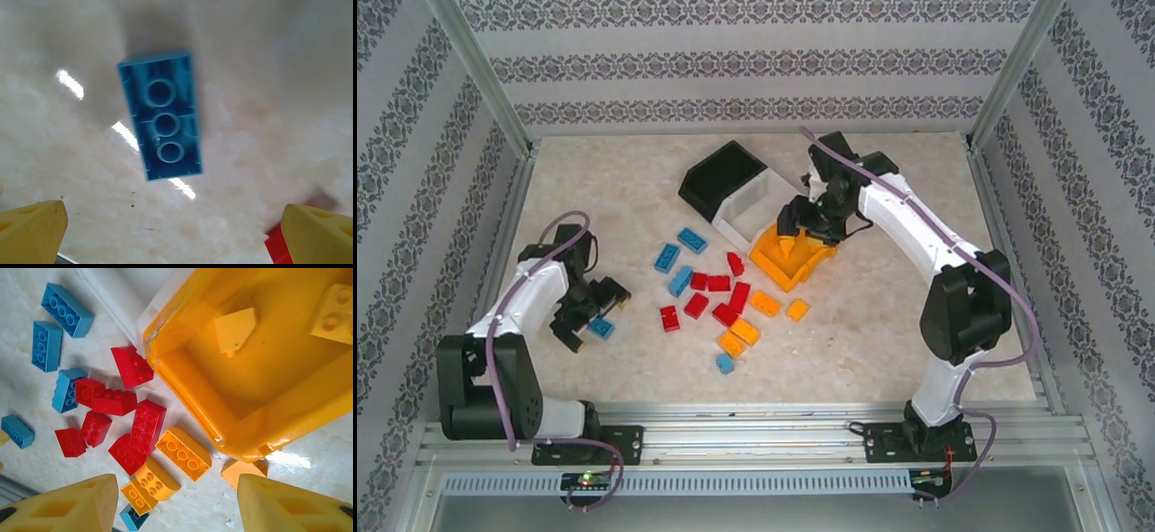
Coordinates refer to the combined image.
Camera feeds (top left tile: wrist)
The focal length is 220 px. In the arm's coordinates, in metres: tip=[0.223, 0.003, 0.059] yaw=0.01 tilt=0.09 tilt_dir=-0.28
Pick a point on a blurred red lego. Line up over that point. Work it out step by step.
Blurred red lego: at (273, 247)
Going straight down, the gripper lands at: (170, 172)
Gap right in the image ≈ 0.082 m
Gap up in the image ≈ -0.086 m
Image right, in the arm's axes = (cos(yaw), sin(yaw)) = (cos(0.01), sin(0.01)) = (1.000, 0.010)
Image up, in the arm's axes = (-sin(yaw), cos(yaw)) = (-0.010, 1.000)
Move = gap right * image right + gap up * image up = 0.082 * (1.000, 0.010) + (-0.086) * (-0.010, 1.000) = (0.083, -0.085) m
Goal = tip + move = (0.223, 0.003) + (0.083, -0.085) = (0.306, -0.082) m
Length of the move = sqrt(0.083^2 + (-0.085)^2) = 0.119 m
Already lined up (within 0.02 m)? 0.119 >= 0.02, so no
